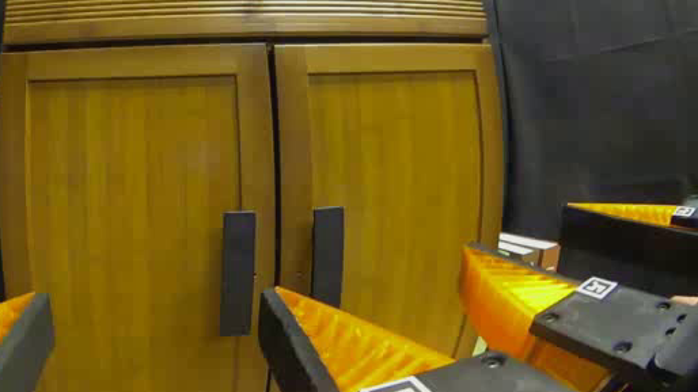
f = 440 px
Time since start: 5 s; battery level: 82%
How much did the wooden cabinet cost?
Can't tell from the photo.
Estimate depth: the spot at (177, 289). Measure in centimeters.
42.4 centimetres.
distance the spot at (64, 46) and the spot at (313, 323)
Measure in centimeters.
40.0 centimetres.
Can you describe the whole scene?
A brown wooden cabinet with two closed doors and dark vertical handles fills much of the view. Orange and black gripper fingers reach in from the bottom and right edges. Dark fabric hangs on the right behind them.
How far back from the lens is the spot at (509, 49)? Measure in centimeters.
124.0 centimetres.
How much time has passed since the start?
5 s have passed since the start.
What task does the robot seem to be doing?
Probably opening a cabinet.
